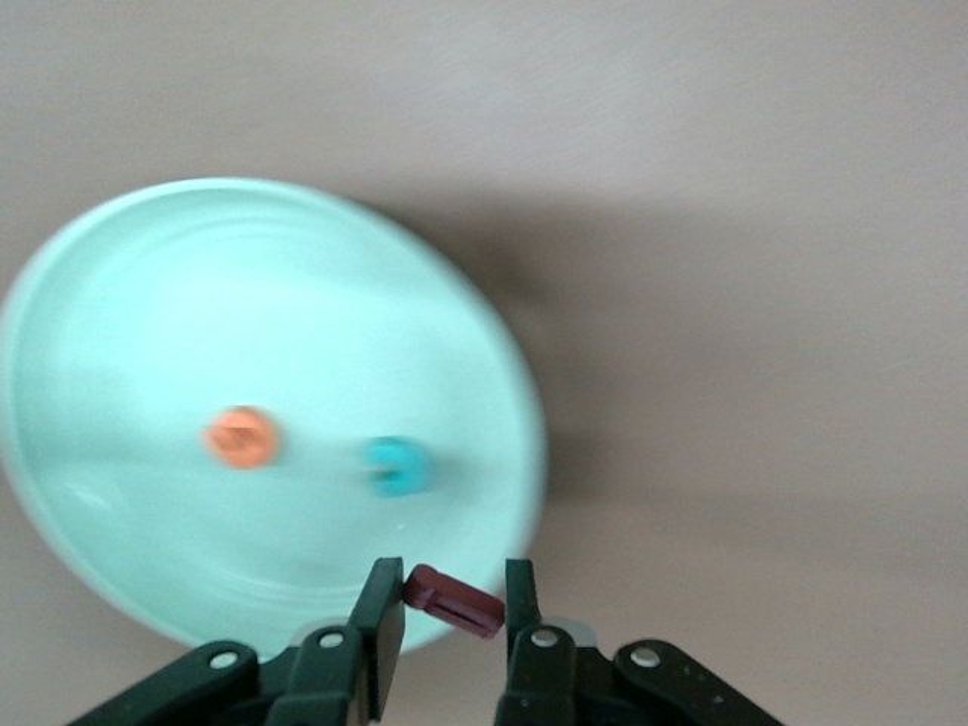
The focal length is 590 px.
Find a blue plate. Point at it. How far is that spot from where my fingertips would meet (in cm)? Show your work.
Where the fingertips would meet: pixel (451, 591), depth ≈ 16.4 cm
Blue plate: pixel (197, 298), depth ≈ 21.9 cm
Ahead = object depth - fingertip depth = 21.9 - 16.4 = 5.5 cm
Right of the fingertips ≈ -9.9 cm
Down from the fingertips ≈ -8.9 cm
Straight-line distance = √(ahead² + right² + down²) = √(5.5² + (-9.9)² + (-8.9)²) = 14.4 cm
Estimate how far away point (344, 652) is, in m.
0.113
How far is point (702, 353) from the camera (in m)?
0.219
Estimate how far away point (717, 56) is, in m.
0.186
